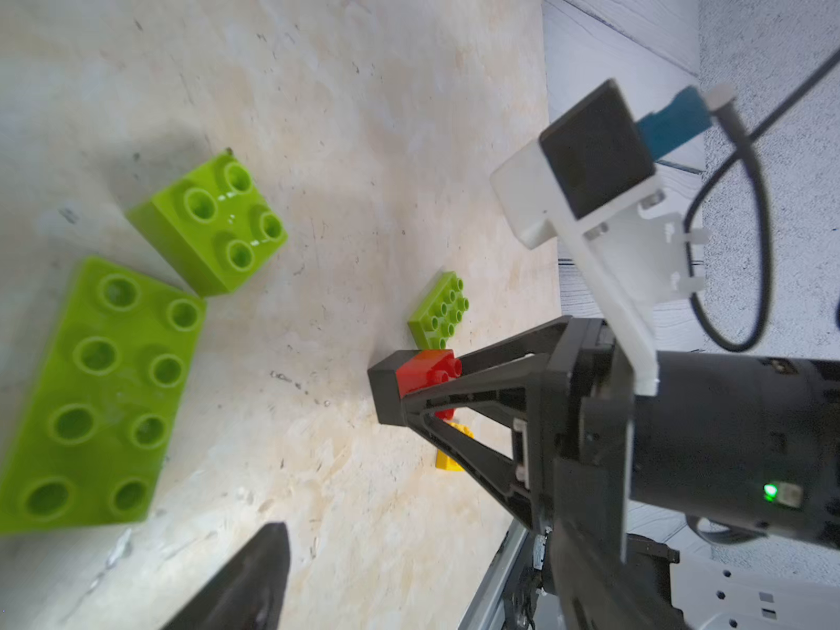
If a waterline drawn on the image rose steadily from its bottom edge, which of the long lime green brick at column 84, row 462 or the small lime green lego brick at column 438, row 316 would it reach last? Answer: The small lime green lego brick.
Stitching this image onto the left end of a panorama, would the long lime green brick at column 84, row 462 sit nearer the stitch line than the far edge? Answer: No.
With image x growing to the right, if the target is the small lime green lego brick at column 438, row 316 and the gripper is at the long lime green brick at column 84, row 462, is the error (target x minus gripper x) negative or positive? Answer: Positive.
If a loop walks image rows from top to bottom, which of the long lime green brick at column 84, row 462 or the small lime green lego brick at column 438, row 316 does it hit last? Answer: The long lime green brick.
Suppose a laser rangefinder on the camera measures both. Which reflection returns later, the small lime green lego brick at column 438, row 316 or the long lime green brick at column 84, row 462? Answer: The small lime green lego brick.
